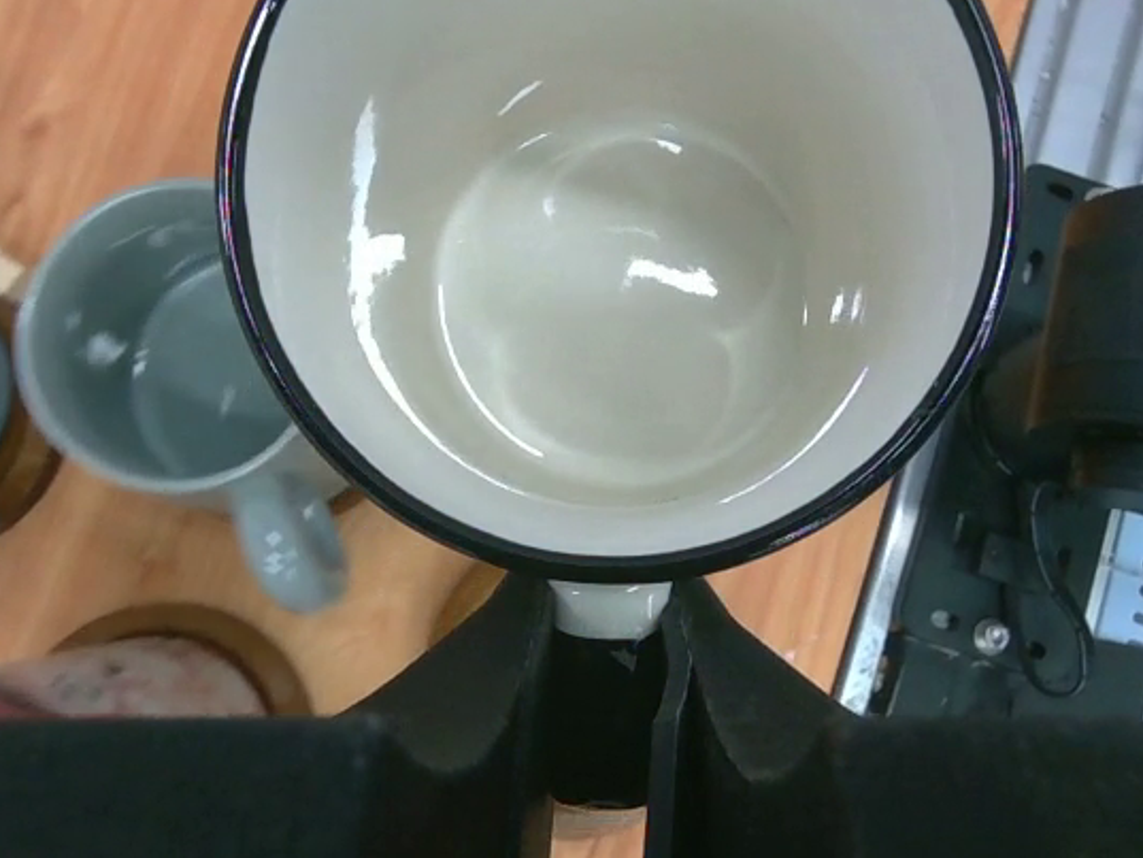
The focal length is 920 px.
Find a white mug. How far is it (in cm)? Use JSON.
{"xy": [622, 141], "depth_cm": 13.0}
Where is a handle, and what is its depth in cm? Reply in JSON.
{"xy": [290, 539], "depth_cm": 26.6}
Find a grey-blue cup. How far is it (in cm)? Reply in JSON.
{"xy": [145, 390], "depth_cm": 32.8}
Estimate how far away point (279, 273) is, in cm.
10.7
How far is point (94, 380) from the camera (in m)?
0.29
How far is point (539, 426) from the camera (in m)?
0.13
